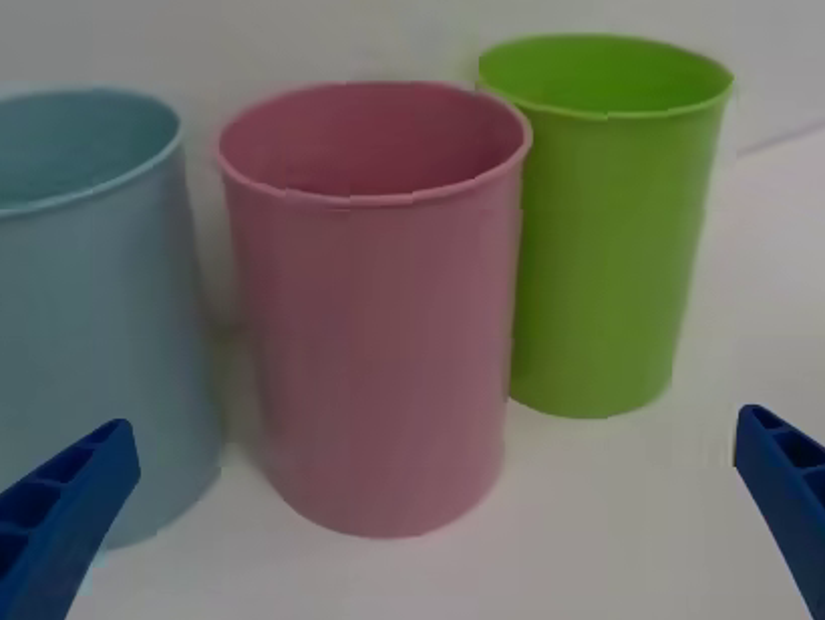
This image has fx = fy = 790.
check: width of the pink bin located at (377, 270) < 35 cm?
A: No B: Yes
B
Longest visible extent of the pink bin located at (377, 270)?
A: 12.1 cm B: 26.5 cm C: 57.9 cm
B
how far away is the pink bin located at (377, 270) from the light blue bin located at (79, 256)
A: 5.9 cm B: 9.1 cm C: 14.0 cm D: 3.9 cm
C
